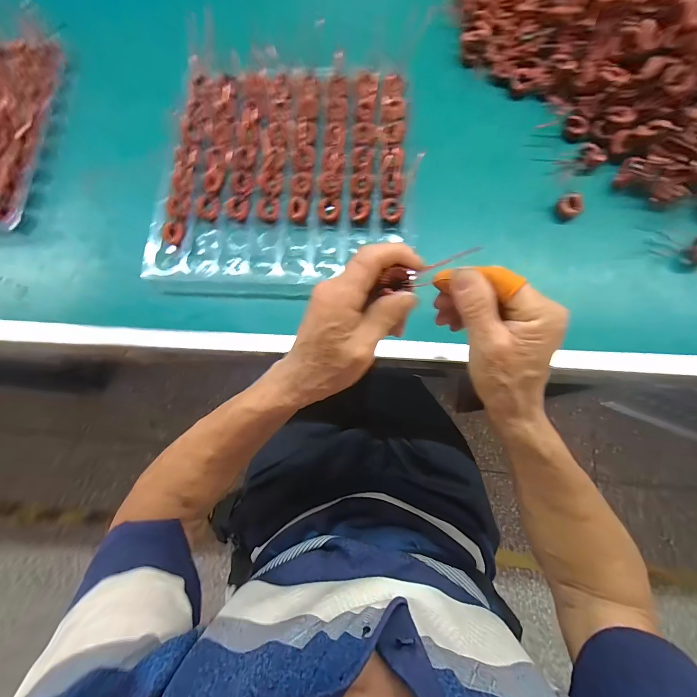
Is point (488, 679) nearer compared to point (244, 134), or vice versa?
point (488, 679)

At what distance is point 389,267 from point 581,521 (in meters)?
0.256

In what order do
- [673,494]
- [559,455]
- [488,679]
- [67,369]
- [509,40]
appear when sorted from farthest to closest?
[67,369]
[673,494]
[509,40]
[559,455]
[488,679]

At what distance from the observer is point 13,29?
414 millimetres

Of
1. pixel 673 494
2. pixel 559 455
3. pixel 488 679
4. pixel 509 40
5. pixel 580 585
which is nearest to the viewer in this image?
pixel 488 679

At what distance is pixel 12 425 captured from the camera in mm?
1234

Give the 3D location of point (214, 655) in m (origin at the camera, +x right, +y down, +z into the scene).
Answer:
(-0.079, 0.181, 0.195)

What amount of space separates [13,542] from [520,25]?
1.682 meters

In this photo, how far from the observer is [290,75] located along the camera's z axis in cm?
39.5

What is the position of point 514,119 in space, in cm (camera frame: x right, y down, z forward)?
(19.8, -27.4, 39.5)

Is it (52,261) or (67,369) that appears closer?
(52,261)

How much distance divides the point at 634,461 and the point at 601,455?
0.264 ft

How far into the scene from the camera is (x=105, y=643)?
0.191 meters

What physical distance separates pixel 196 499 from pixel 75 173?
411 millimetres

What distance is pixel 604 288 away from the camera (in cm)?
35.3

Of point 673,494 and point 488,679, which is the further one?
point 673,494

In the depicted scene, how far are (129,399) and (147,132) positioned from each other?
0.899m

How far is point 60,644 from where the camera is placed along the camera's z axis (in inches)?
7.84

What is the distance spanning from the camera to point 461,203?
37.8cm

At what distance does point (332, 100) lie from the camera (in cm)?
38.9

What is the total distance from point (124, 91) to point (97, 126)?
3.21 inches

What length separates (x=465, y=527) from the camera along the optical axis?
411 mm

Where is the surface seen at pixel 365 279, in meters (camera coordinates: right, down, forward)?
(0.011, -0.045, 0.218)
